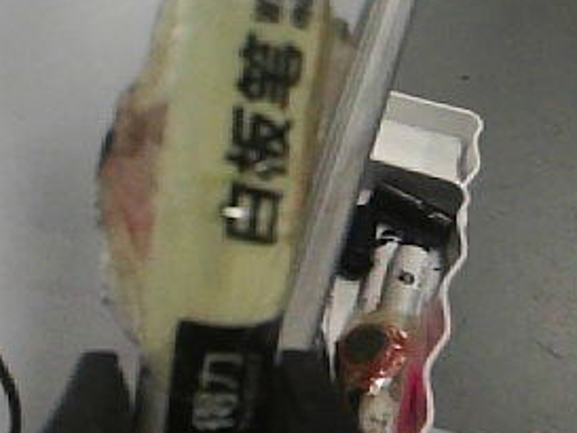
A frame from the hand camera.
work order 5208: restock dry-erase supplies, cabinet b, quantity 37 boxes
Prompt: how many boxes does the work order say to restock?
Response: 37 boxes

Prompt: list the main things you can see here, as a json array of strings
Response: ["yellow package with chinese text", "white bin with wavy edges", "white markers", "shiny orange-red wrapper", "black gripper fingers", "grey surface"]

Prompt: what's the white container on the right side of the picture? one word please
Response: bin

Prompt: is the spot at pixel 487,355 more distant from the lens than the spot at pixel 43,104
Answer in JSON.
Response: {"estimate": true}

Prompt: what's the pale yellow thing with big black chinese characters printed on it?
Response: a whiteboard marker package

Prompt: checking depth order, the spot at pixel 457,398 or the spot at pixel 216,345 nearer the camera? Answer in JSON.
Response: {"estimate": "spot at pixel 216,345"}

Prompt: Which sits closer to the camera, the marker near 252,132 or the spot at pixel 30,252, in this frame? Answer in JSON.
Response: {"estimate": "marker near 252,132"}

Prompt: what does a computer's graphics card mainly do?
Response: renders images for the display

